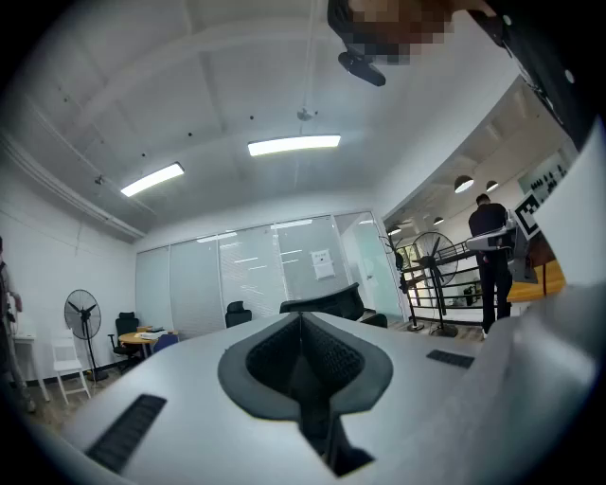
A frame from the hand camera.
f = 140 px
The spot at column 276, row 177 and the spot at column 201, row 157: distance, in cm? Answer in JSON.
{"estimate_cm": 154.3}
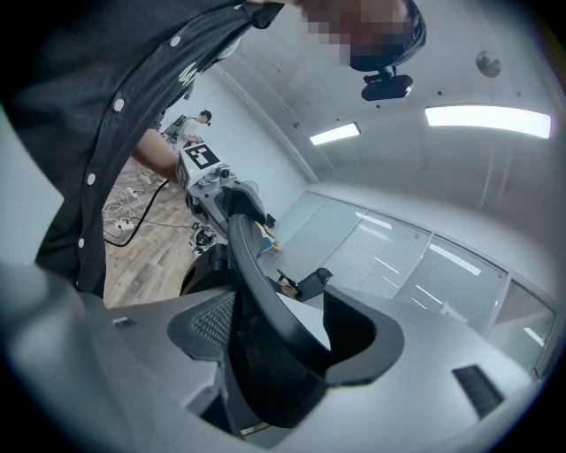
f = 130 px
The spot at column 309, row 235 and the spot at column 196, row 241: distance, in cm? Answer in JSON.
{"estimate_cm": 201.4}
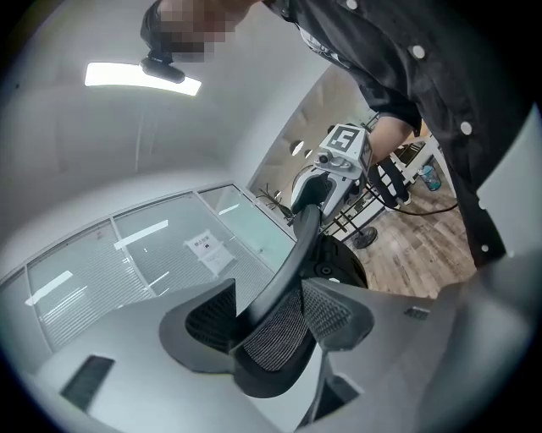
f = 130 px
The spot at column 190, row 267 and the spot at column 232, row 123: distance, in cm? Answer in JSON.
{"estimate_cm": 278.6}
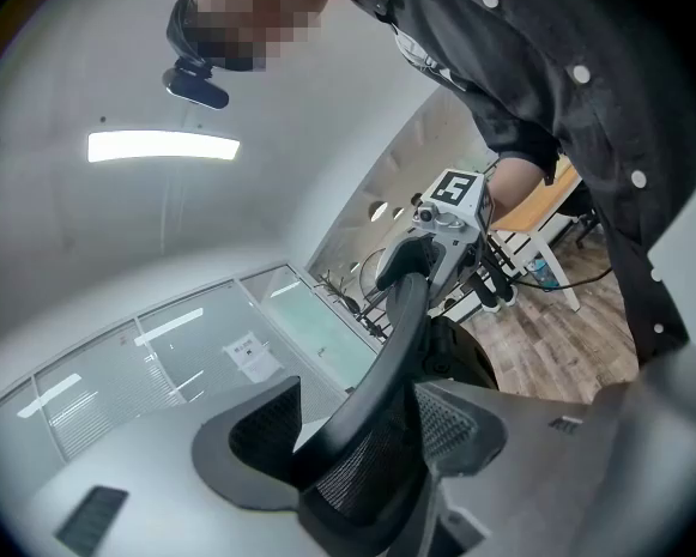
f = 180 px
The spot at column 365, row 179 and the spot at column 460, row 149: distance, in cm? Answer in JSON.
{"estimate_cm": 629.4}
